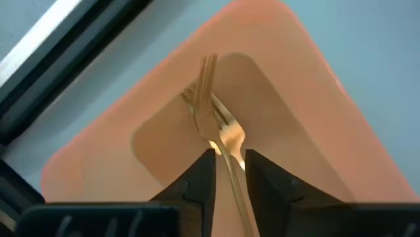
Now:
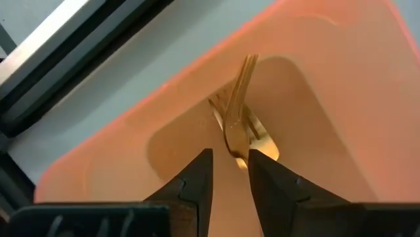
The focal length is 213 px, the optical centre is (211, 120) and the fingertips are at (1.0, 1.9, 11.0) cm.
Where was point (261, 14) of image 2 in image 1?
[217, 16]
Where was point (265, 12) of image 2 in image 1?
[220, 15]
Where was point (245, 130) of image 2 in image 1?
[215, 118]
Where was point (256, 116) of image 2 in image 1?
[222, 104]
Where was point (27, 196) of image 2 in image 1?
[27, 198]
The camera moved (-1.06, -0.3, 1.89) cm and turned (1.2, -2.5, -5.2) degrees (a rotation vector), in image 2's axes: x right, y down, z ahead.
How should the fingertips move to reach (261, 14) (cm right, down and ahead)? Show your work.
In image 1: (217, 16)
Lens distortion: small
With the camera's turn undone = (217, 16) rotated by (-1.2, 2.5, 5.2) degrees = (235, 23)
Shift in x = 235 - 261 = -26 px
Pixels from centre = 235 - 211 = 24 px
Depth = (focal length × move right - pixels from centre × move ahead) / shift = (213 × (-1.06) - 24 × 1.89) / (-26) = (-225.78 - 45.36) / (-26) = -271.14 / (-26) = 10.4 cm
Right of the camera = (x - centre x) × depth / focal length = (261 - 211) × 10.4 / 213 = 2.4 cm
Down from the camera = (y - centre y) × depth / focal length = (14 - 120) × 10.4 / 213 = -5.2 cm
From the fingertips = (right, down, depth) - fingertips = (2.4, -5.2, 10.4) - (1.0, 1.9, 11.0) = (1.4, -7.1, -0.6) cm
Is that point where the fingertips would close? no
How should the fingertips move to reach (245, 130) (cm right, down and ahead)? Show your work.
In image 1: (215, 118)
Lens distortion: small
With the camera's turn undone = (215, 118) rotated by (-1.2, 2.5, 5.2) degrees = (224, 123)
Shift in x = 224 - 245 = -21 px
Pixels from centre = 224 - 211 = 13 px
Depth = (focal length × move right - pixels from centre × move ahead) / shift = (213 × (-1.06) - 13 × 1.89) / (-21) = (-225.78 - 24.57) / (-21) = -250.35 / (-21) = 11.9 cm
Right of the camera = (x - centre x) × depth / focal length = (245 - 211) × 11.9 / 213 = 1.9 cm
Down from the camera = (y - centre y) × depth / focal length = (130 - 120) × 11.9 / 213 = 0.6 cm
From the fingertips = (right, down, depth) - fingertips = (1.9, 0.6, 11.9) - (1.0, 1.9, 11.0) = (0.9, -1.3, 0.9) cm
Is that point where the fingertips would close? maybe
